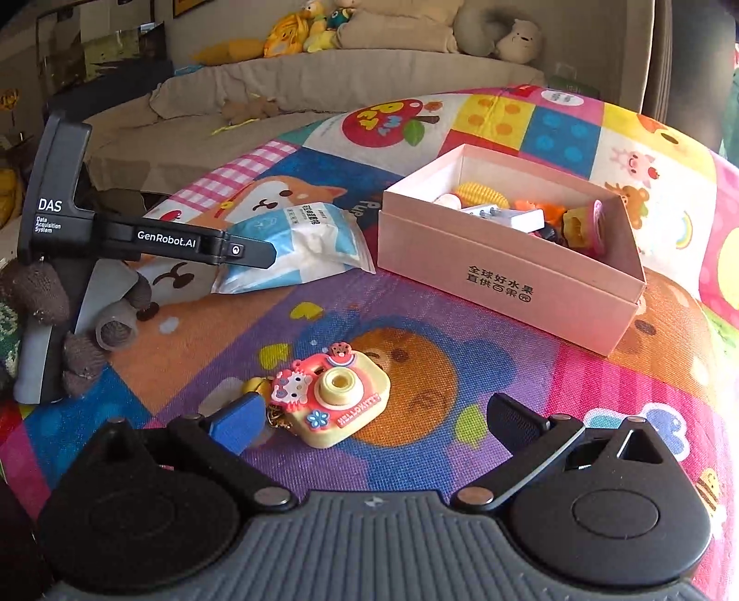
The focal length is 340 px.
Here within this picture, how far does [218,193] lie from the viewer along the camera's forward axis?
398 mm

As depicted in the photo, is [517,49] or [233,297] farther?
[517,49]

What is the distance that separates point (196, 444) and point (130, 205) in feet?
5.584

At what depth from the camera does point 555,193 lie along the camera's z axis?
1.074 feet

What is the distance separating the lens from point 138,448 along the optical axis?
64mm

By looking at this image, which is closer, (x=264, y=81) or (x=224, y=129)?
(x=224, y=129)

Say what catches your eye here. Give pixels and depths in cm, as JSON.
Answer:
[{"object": "beige sofa", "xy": [351, 74], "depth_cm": 105.0}, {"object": "open pink box", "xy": [508, 278], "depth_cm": 22.1}, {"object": "play mat", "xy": [462, 463], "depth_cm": 16.2}]

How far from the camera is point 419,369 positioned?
0.682 feet

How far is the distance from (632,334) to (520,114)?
0.334m

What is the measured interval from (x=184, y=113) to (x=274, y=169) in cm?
178.3

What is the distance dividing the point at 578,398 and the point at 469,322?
0.306 feet

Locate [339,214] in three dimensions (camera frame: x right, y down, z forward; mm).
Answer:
(-29, -84, 285)

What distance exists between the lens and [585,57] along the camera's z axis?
763mm

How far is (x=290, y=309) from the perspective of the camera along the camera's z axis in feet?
0.804

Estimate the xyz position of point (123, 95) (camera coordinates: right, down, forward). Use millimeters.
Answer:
(-1616, -1408, 1439)

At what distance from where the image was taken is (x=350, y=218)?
297 mm

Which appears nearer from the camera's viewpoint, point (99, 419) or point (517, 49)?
point (99, 419)

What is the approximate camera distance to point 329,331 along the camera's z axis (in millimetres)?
230
